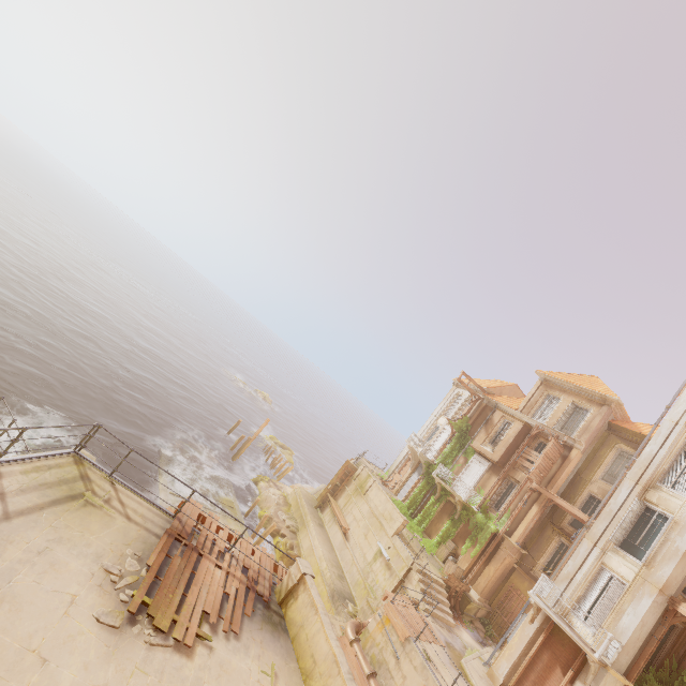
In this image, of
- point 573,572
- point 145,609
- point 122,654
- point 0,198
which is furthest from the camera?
point 0,198

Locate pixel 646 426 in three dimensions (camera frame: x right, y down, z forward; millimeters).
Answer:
(21235, 5805, 23969)

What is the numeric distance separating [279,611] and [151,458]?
21738 millimetres

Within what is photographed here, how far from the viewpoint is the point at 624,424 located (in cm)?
2416

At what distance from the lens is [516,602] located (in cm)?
2241

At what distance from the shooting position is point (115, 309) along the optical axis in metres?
56.9

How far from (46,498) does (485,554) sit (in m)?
25.6

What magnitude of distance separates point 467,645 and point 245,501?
20211 mm

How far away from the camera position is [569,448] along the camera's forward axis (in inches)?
965

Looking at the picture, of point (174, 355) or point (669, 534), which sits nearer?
point (669, 534)

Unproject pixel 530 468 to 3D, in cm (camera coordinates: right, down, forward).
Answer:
(1385, 933, 2541)

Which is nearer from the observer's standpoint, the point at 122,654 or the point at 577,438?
the point at 122,654

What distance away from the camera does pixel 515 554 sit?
23203mm

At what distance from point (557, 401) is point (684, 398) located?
353 inches

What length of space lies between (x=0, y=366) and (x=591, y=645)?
38.2 m

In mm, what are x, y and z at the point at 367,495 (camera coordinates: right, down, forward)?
(1965, 12448, 27953)

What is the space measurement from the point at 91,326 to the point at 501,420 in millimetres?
47548

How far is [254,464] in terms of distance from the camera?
134 feet

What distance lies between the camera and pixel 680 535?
50.7ft

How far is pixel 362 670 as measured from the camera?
14883 mm

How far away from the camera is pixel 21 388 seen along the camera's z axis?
77.4ft

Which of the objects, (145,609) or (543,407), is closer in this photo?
(145,609)

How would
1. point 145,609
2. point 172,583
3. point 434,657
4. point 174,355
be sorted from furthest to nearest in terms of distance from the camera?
point 174,355
point 434,657
point 172,583
point 145,609
